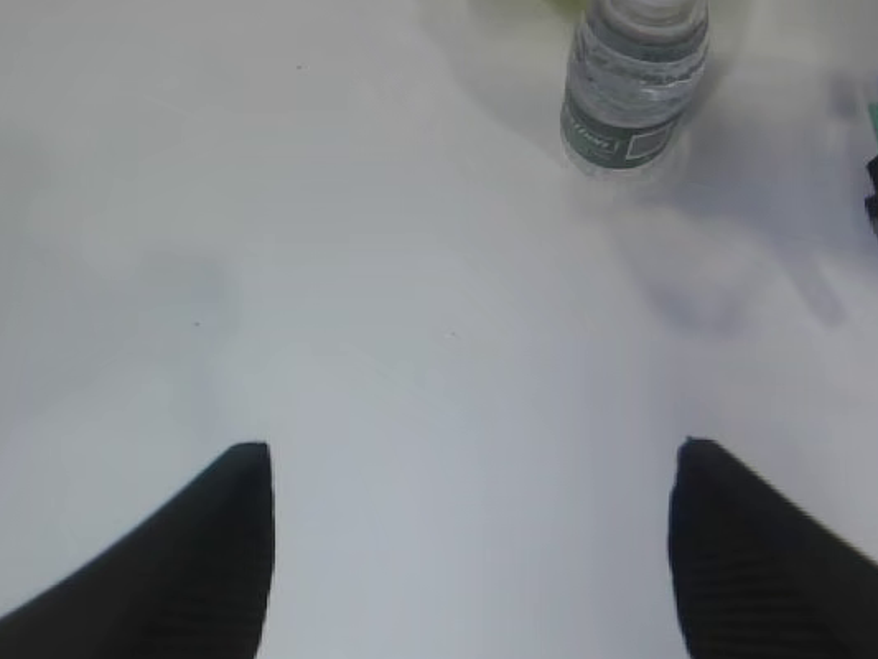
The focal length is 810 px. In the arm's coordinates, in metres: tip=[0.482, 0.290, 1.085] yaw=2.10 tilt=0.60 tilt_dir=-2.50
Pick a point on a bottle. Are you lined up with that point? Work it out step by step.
Bottle: pixel (639, 45)
Going straight down, the gripper lands at: (505, 483)
Error right in the picture ≈ 0.056 m
Error up in the picture ≈ 0.173 m
Picture right, in the arm's axes = (cos(yaw), sin(yaw)) = (cos(2.10), sin(2.10)) = (-0.505, 0.863)
Picture up, in the arm's axes = (-sin(yaw), cos(yaw)) = (-0.863, -0.505)
Move = error right × picture right + error up × picture up = 0.056 × (-0.505, 0.863) + 0.173 × (-0.863, -0.505) = (-0.178, -0.039) m
New position = tip + move = (0.482, 0.290) + (-0.178, -0.039) = (0.304, 0.251) m
Length of the move = √((-0.178)² + (-0.039)²) = 0.182 m
Lined up (within 0.02 m)? 0.182 ≥ 0.02, so no
